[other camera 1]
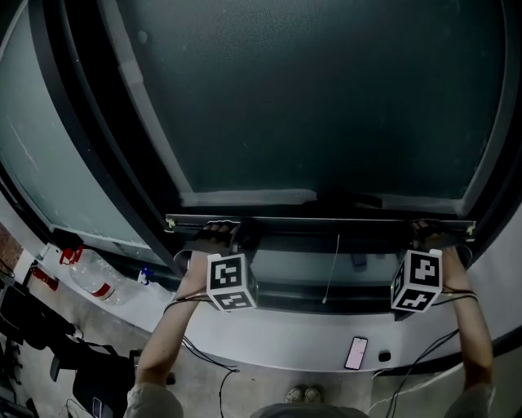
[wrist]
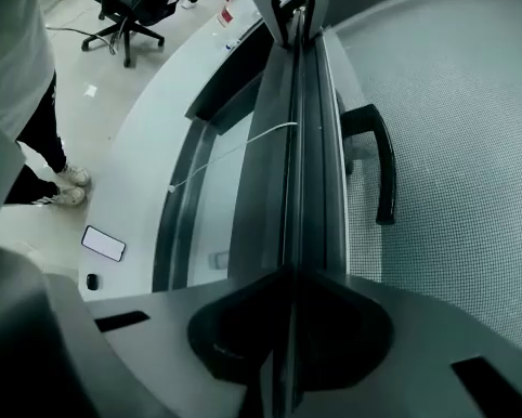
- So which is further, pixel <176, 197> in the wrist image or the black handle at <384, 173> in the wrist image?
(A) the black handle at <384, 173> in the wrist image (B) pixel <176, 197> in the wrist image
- (B) pixel <176, 197> in the wrist image
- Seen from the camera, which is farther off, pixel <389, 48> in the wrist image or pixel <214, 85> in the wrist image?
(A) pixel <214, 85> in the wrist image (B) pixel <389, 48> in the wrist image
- (A) pixel <214, 85> in the wrist image
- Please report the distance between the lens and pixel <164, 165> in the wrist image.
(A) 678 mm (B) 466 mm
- (A) 678 mm
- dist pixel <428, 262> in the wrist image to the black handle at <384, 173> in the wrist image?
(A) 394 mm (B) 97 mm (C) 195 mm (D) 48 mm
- (B) 97 mm
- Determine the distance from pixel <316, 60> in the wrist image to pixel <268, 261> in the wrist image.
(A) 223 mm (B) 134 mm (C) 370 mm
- (A) 223 mm
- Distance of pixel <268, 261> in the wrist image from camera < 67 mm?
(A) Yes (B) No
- (B) No
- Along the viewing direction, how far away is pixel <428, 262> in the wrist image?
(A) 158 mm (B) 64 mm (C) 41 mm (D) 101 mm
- (D) 101 mm
